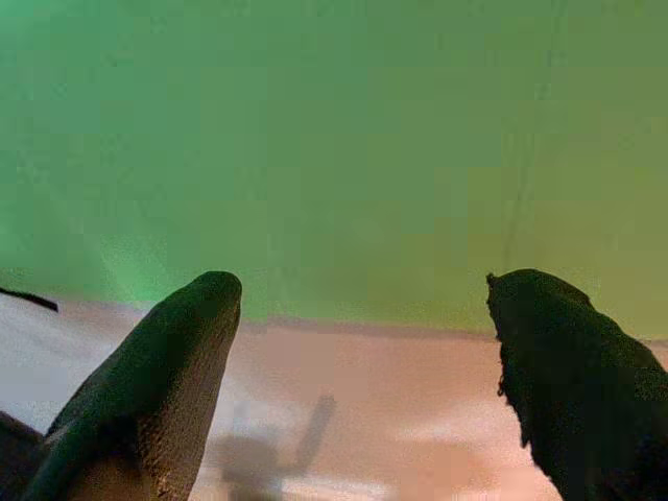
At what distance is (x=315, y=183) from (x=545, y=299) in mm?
123

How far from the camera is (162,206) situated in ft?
0.722

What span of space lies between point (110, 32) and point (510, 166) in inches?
6.39

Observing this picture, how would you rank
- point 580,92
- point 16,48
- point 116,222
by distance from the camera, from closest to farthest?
1. point 580,92
2. point 16,48
3. point 116,222

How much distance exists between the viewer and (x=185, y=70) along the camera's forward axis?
165mm

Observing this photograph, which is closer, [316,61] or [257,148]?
[316,61]

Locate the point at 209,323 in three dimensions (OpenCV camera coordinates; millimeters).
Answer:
(-23, 15, 80)

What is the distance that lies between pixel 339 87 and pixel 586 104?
8.6 centimetres

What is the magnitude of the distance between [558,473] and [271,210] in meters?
0.162

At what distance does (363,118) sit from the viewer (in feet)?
0.539

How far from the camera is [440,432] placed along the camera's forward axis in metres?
0.347

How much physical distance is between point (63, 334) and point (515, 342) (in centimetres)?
38.7

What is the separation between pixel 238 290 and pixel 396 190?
103mm

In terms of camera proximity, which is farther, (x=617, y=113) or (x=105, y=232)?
(x=105, y=232)

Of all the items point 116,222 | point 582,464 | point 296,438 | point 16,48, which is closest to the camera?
point 582,464

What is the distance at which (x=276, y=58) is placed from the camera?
15.5 centimetres

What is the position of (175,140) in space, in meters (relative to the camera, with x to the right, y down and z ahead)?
(-0.070, -0.047, 0.189)

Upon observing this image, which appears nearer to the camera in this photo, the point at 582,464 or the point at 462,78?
the point at 582,464

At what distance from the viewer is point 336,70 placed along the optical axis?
6.04 inches

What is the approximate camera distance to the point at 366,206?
0.193 metres

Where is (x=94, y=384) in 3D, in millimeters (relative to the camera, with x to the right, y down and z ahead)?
(-36, 21, 64)

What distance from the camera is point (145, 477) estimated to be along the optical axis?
61mm

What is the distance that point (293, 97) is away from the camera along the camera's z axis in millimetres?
164
